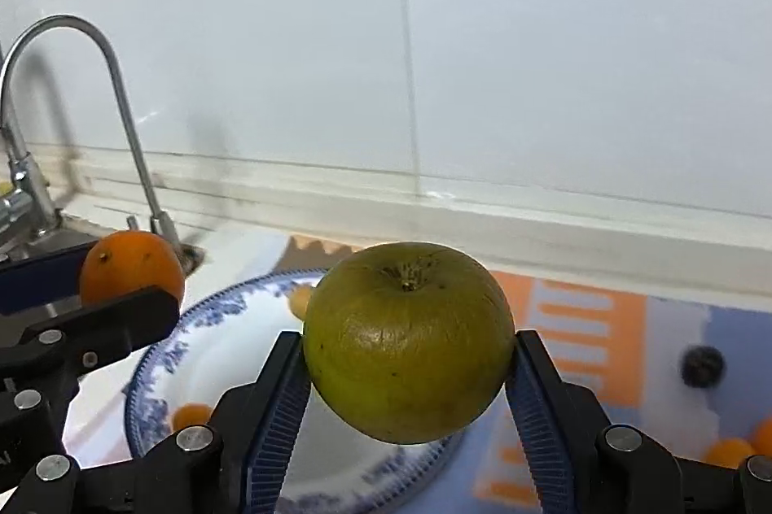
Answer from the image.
Q1. Edge to edge, how wide is the green fruit at (406, 328)? (in inches) A rough figure will do. Digits only.
A1. 2

Q2. What distance separates the small dark round fruit at (700, 365) from the camera? (in inches) A rough figure will do. Digits only.
A2. 10

Q3. How far does the camera sit from the green fruit at (406, 328)? (in inches) A rough figure will do. Digits only.
A3. 4

